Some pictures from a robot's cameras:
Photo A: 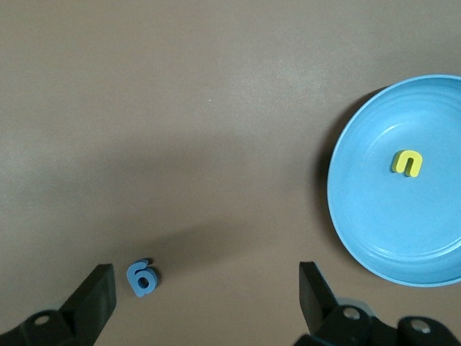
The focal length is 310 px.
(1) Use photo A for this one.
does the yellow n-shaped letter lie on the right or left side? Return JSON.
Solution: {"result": "right"}
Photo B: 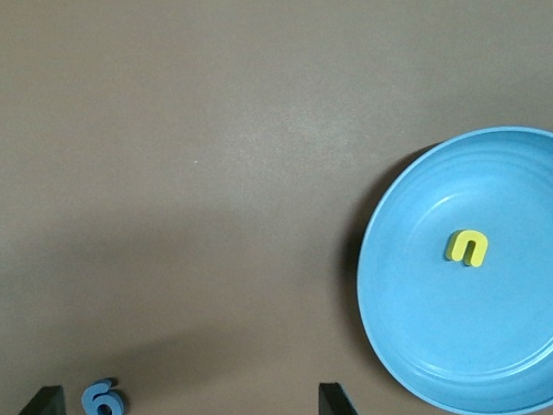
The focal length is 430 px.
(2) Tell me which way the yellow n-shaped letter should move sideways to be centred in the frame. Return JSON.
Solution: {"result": "left"}
